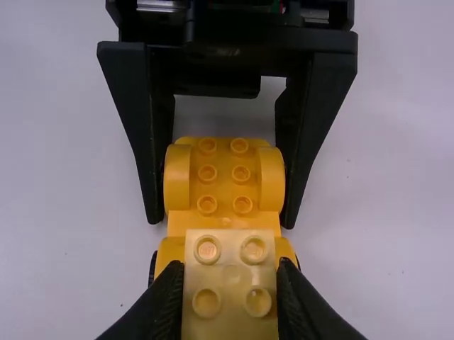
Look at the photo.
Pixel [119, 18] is 7.0 cm above the tabletop.
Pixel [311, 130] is 4.8 cm above the tabletop.
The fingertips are 4.2 cm off the tabletop.
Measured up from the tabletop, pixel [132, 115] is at 5.0 cm.
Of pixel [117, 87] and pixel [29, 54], pixel [29, 54] is lower.
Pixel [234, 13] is 7.7 cm above the tabletop.
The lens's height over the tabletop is 14.2 cm.
